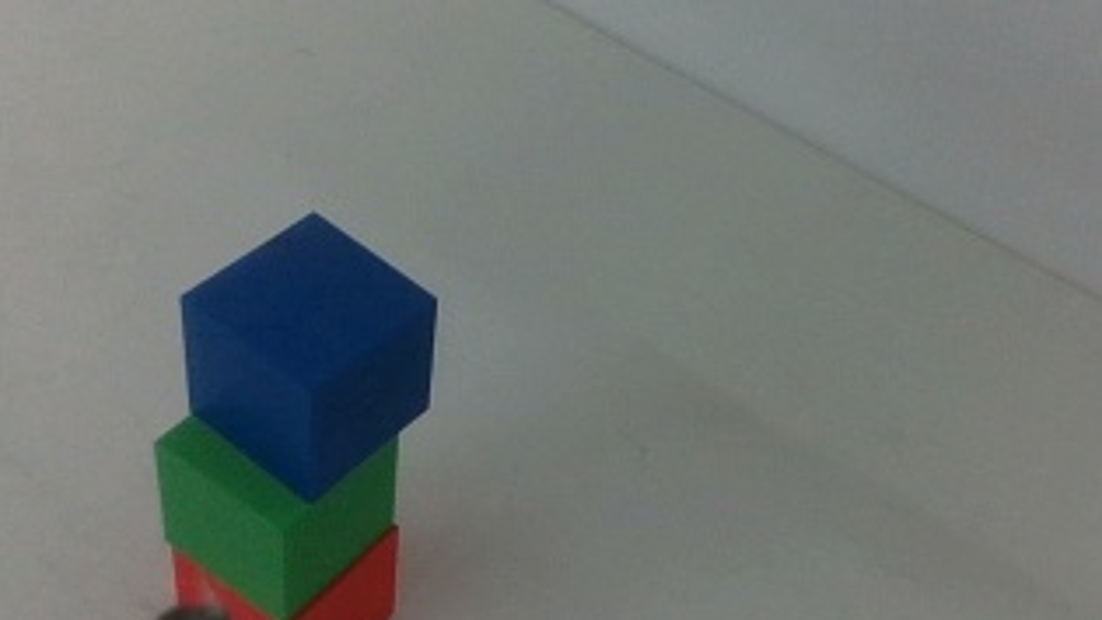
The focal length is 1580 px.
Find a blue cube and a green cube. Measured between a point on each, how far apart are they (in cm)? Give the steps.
Blue cube: pixel (313, 320), depth ~ 44.1 cm
Green cube: pixel (274, 541), depth ~ 45.4 cm
Difference across the image ~ 6.5 cm
Depth difference = 45.4 - 44.1 = 1.3 cm
Straight-line distance = sqrt(difference across the image**2 + depth difference**2) = sqrt(6.5**2 + 1.3**2) = 6.6 cm
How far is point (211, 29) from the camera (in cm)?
75.0
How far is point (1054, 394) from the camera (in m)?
0.680
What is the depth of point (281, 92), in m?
0.728
